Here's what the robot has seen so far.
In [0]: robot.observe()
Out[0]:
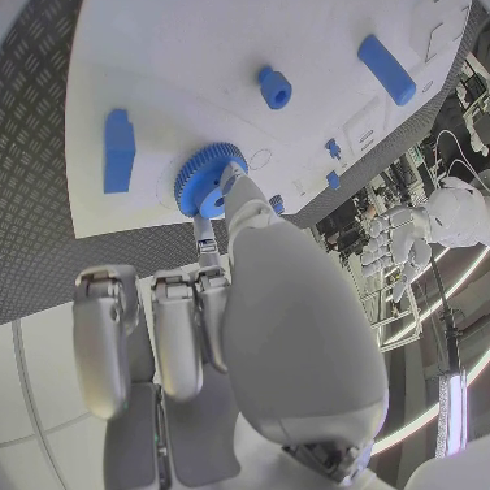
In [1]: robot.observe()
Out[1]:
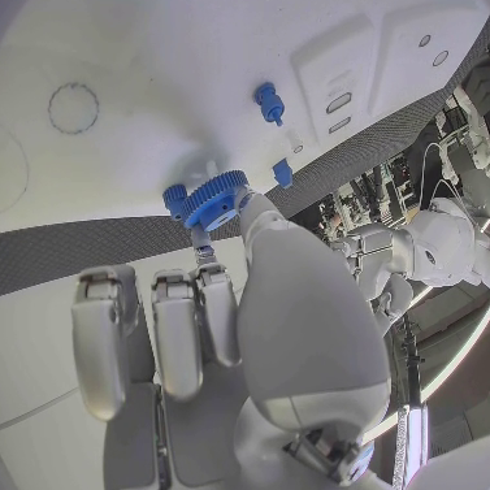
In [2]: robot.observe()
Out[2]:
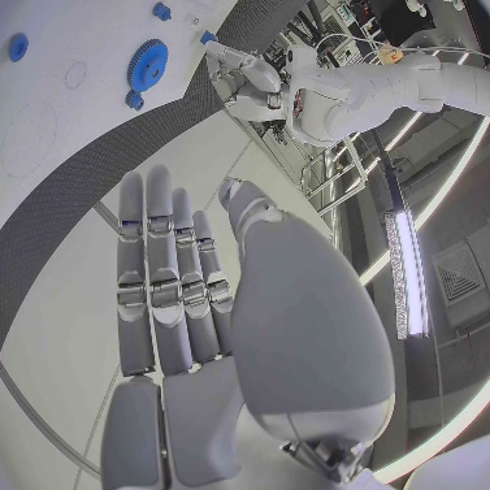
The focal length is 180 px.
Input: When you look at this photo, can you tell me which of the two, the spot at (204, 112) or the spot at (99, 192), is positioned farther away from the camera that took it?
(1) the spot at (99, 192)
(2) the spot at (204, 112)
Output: (2)
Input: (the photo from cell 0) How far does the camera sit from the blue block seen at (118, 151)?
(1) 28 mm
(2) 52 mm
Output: (2)
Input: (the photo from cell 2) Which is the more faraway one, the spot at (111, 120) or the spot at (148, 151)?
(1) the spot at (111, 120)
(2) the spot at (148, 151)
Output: (2)
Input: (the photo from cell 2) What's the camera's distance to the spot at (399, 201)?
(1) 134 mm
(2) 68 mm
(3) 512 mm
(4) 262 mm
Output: (3)
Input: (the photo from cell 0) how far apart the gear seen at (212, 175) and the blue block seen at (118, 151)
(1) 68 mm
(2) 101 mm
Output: (1)
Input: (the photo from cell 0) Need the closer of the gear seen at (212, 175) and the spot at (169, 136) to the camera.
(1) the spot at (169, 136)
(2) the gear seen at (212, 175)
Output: (1)
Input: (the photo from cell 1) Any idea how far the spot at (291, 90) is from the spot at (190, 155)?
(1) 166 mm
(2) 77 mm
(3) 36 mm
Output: (2)
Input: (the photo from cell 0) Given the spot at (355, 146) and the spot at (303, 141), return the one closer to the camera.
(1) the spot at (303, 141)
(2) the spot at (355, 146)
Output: (1)
